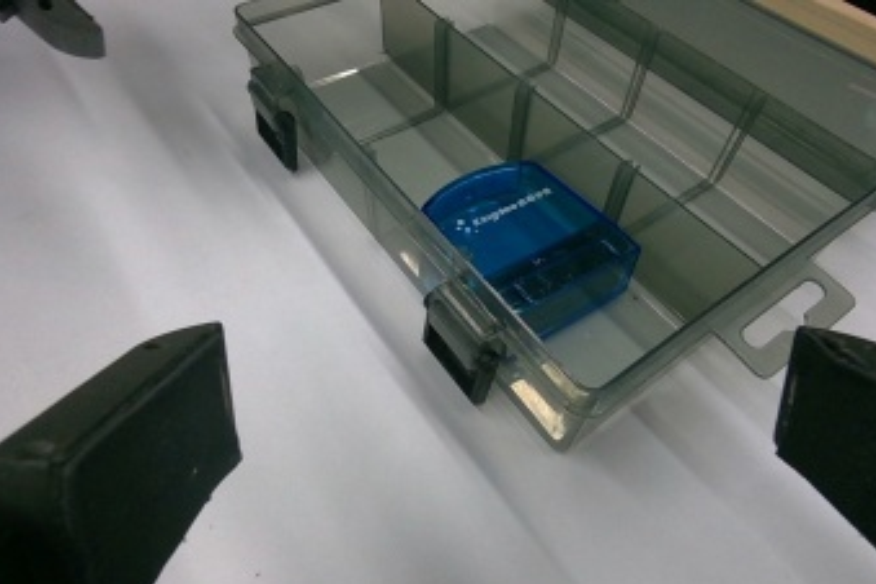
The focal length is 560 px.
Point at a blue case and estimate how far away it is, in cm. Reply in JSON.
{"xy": [554, 254], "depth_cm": 16.9}
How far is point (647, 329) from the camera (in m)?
0.18
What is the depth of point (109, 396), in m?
0.07
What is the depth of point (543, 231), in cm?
17.7
